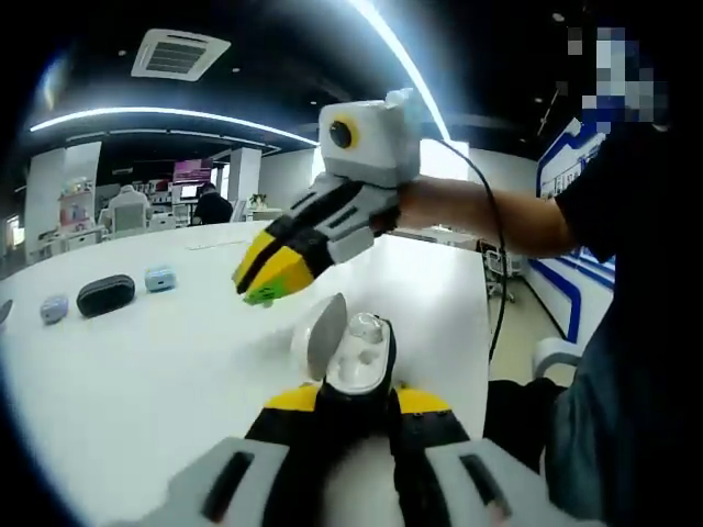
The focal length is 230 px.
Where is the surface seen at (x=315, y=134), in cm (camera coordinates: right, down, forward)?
(-94.2, -327.5, 459.6)

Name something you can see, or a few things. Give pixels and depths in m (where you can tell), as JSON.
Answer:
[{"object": "open white earbud case", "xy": [353, 351], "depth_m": 0.100}, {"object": "white table", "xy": [143, 362]}]

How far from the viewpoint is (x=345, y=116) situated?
0.136m

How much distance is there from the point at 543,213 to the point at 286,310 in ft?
1.070

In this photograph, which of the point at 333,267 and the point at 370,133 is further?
the point at 333,267

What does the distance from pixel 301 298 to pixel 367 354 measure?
0.170 metres

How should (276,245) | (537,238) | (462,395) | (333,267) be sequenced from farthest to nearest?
(333,267) > (537,238) > (276,245) > (462,395)

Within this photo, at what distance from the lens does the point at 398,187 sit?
169 millimetres

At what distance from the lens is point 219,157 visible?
5.418m

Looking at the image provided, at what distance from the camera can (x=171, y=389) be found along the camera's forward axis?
0.095 m

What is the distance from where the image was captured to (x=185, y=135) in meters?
3.431

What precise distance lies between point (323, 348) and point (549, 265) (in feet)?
11.154

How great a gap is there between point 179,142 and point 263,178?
2828 mm

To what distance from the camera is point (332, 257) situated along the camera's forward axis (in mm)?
154

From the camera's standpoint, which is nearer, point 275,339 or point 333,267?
point 275,339

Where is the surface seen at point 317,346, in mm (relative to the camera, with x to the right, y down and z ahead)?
(-20, 36, 114)

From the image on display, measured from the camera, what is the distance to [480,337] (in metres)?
0.197

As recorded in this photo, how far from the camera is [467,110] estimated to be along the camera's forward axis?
272.3 cm
